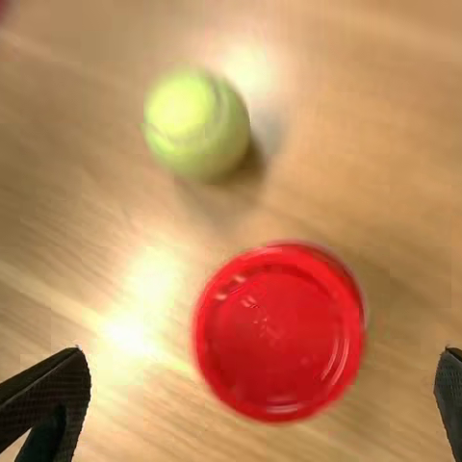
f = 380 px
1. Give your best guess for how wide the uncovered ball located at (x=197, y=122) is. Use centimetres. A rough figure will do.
6 cm
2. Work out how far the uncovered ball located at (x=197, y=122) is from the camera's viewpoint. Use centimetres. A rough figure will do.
20 cm
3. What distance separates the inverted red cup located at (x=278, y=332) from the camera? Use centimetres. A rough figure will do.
13 cm
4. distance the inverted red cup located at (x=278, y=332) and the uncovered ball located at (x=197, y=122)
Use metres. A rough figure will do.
0.12 m
